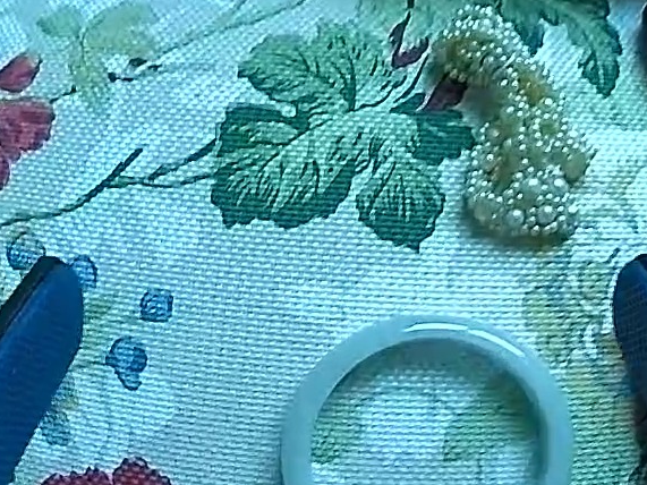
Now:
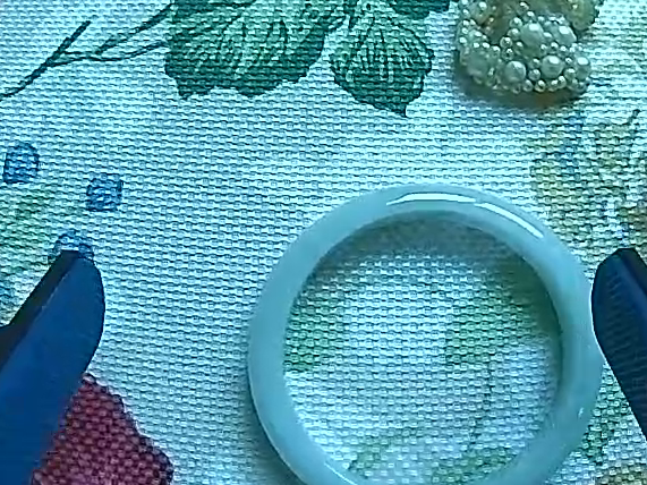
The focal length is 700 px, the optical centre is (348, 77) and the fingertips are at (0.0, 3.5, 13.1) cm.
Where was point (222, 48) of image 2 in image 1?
[262, 183]
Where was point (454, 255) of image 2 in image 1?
[455, 372]
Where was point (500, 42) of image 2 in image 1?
[503, 192]
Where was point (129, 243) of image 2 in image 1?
[179, 350]
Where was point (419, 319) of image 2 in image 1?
[423, 423]
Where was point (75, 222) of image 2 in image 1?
[130, 330]
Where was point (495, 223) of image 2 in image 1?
[490, 348]
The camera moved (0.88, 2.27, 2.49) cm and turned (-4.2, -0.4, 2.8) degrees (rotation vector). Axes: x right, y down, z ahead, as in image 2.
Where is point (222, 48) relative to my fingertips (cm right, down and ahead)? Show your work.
Same point in image 1: (262, 183)
Lens distortion: small
With the camera's turn undone = (262, 183) rotated by (4.2, 0.4, -2.8) degrees = (272, 135)
Shift in y = 135 - 48 = 87 px
Pixels from centre = 135 - 77 = 58 px
Depth = (focal length * move down - pixels from centre * move ahead) / shift = (700 * 2.27 - 58 * 2.49) / 87 = (1589 - 144.42) / 87 = 1444.58 / 87 = 16.6 cm
Right of the camera = (x - centre x) * depth / focal length = (222 - 348) * 16.6 / 700 = -3.0 cm
Down from the camera = (y - centre y) * depth / focal length = (48 - 77) * 16.6 / 700 = -0.7 cm
From the fingertips = (right, down, depth) - fingertips = (-3.0, -0.7, 16.6) - (0.0, 3.5, 13.1) = (-3.0, -4.2, 3.5) cm
Between the fingers? no
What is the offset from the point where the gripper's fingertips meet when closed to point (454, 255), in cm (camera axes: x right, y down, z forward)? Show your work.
Same point in image 1: (455, 372)
Lens distortion: too large to triangulate
Depth by eye ≈ 14.1 cm
Right of the camera = (x - centre x) * depth / focal length = (454 - 348) * 14.1 / 700 = 2.1 cm
Down from the camera = (y - centre y) * depth / focal length = (255 - 77) * 14.1 / 700 = 3.6 cm
From the fingertips = (right, down, depth) - fingertips = (2.1, 3.6, 14.1) - (0.0, 3.5, 13.1) = (2.1, 0.1, 1.0) cm
Between the fingers? maybe
